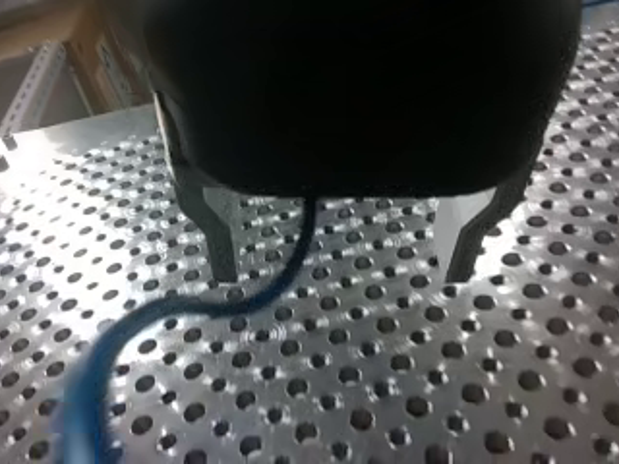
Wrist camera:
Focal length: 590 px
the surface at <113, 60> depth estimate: 69.6 in
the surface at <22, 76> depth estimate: 55.7 in
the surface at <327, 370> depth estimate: 8.8 in
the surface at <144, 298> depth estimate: 10.8 in
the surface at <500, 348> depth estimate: 8.6 in
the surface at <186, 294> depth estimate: 10.6 in
